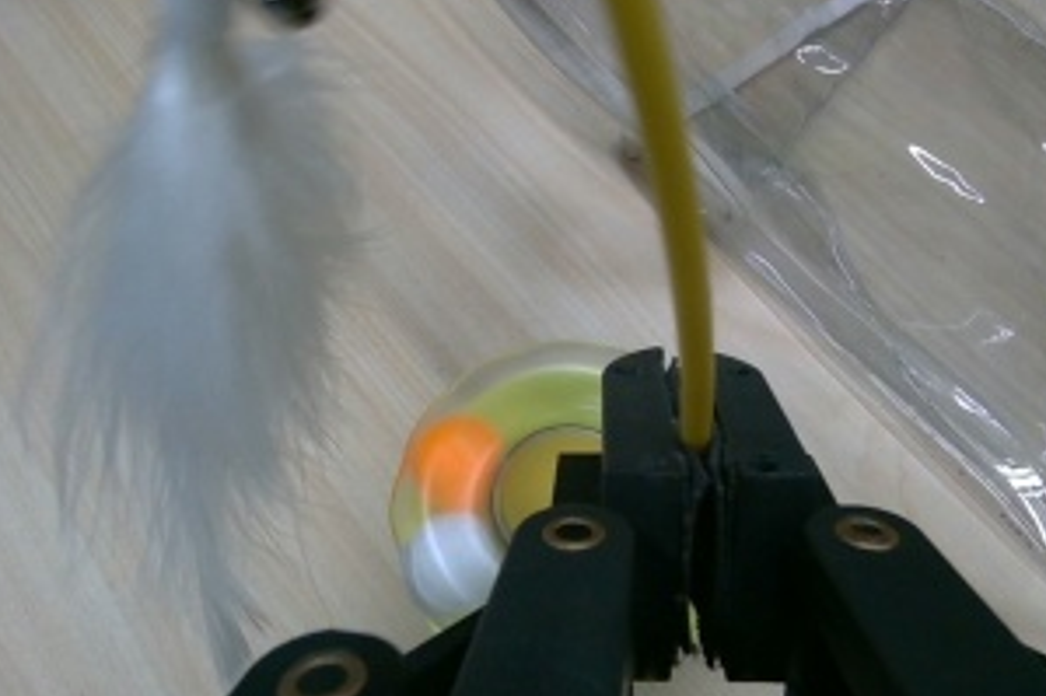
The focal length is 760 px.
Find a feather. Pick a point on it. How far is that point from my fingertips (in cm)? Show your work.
Where the fingertips would meet: at (667, 411), depth ~ 11.2 cm
Feather: at (180, 358), depth ~ 24.6 cm
Ahead = object depth - fingertip depth = 24.6 - 11.2 = 13.4 cm
Right of the fingertips ~ -14.8 cm
Down from the fingertips ~ -0.9 cm
Distance = sqrt(ahead**2 + right**2 + down**2) = sqrt(13.4**2 + (-14.8)**2 + (-0.9)**2) = 20.0 cm
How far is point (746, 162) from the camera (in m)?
0.300
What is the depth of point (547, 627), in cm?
6.0
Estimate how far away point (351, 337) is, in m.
0.258
